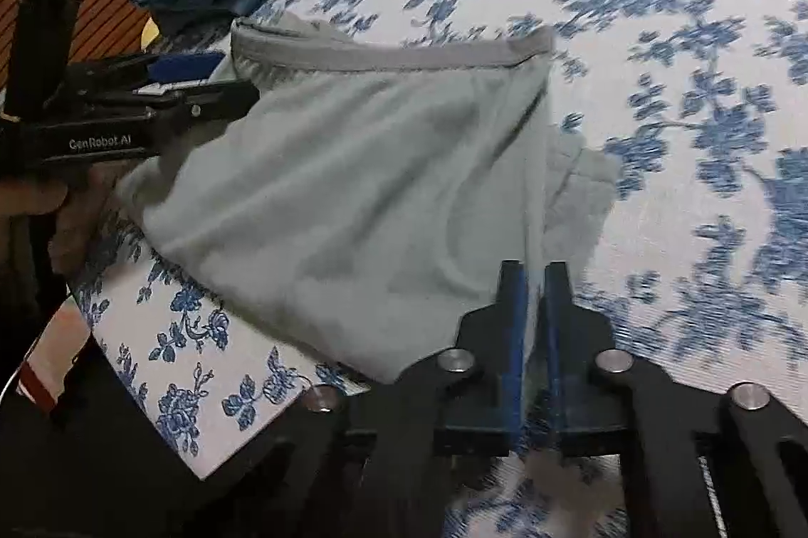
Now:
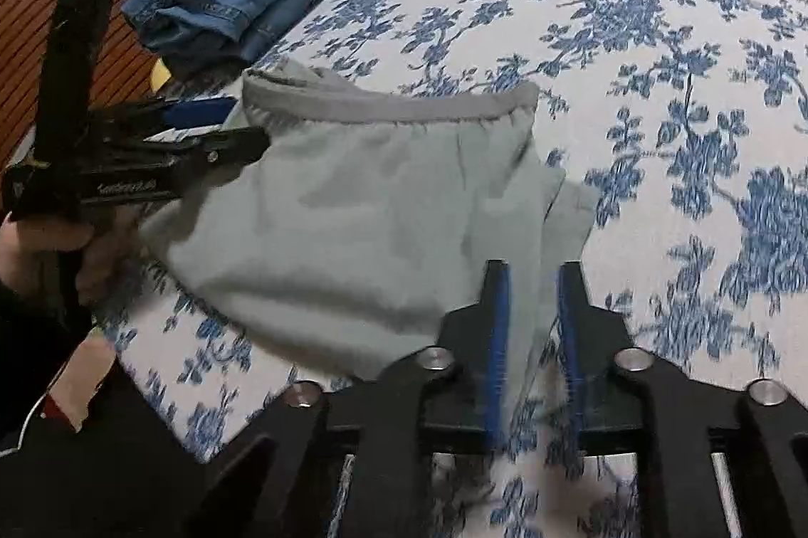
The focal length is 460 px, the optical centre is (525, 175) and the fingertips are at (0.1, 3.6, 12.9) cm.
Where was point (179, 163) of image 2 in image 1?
[158, 116]
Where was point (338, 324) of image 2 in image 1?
[322, 296]
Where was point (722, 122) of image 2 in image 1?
[748, 96]
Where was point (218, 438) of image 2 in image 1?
[190, 425]
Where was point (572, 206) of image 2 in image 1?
[592, 177]
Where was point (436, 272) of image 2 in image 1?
[434, 239]
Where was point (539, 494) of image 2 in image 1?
[553, 497]
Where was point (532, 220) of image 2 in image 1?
[551, 188]
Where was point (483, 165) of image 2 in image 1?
[494, 119]
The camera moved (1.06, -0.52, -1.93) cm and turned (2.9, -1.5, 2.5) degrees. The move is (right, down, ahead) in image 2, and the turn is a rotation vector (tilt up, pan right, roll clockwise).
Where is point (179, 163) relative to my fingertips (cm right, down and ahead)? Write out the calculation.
In image 1: (158, 116)
Lens distortion: too large to triangulate
Depth ≈ 17.9 cm
Right of the camera ≈ -17.1 cm
Down from the camera ≈ -0.6 cm
From the fingertips = (right, down, depth) - fingertips = (-17.1, -0.6, 17.9) - (0.1, 3.6, 12.9) = (-17.2, -4.2, 5.0) cm
Is that point where the fingertips would close? no
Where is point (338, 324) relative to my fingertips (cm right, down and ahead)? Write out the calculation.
In image 1: (322, 296)
Lens distortion: too large to triangulate
Depth ≈ 15.9 cm
Right of the camera ≈ -7.2 cm
Down from the camera ≈ 5.7 cm
From the fingertips = (right, down, depth) - fingertips = (-7.2, 5.7, 15.9) - (0.1, 3.6, 12.9) = (-7.3, 2.1, 3.0) cm
Is that point where the fingertips would close? no
